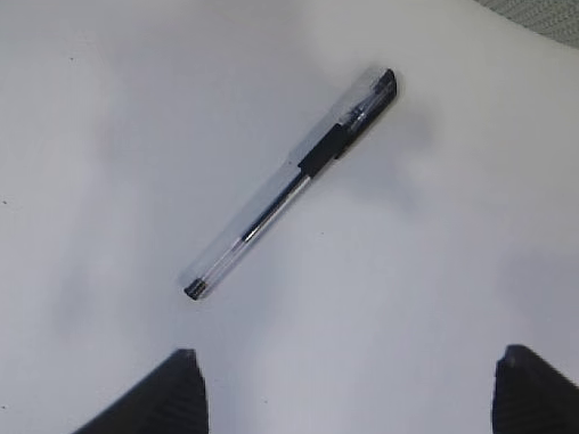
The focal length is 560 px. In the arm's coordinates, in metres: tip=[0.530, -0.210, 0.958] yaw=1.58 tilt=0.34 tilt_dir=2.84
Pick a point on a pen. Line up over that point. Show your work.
Pen: pixel (367, 99)
Where the gripper would land: (306, 262)
Gap right in the image ≈ 0.032 m
Gap up in the image ≈ 0.083 m
Image right, in the arm's axes = (cos(yaw), sin(yaw)) = (cos(1.58), sin(1.58)) = (-0.009, 1.000)
Image up, in the arm's axes = (-sin(yaw), cos(yaw)) = (-1.000, -0.009)
Move = gap right * image right + gap up * image up = 0.032 * (-0.009, 1.000) + 0.083 * (-1.000, -0.009) = (-0.083, 0.031) m
Goal = tip + move = (0.530, -0.210) + (-0.083, 0.031) = (0.447, -0.179) m
Length of the move = sqrt((-0.083)^2 + 0.031^2) = 0.089 m
Lined up to begin with (within 0.02 m)? 0.089 >= 0.02, so no
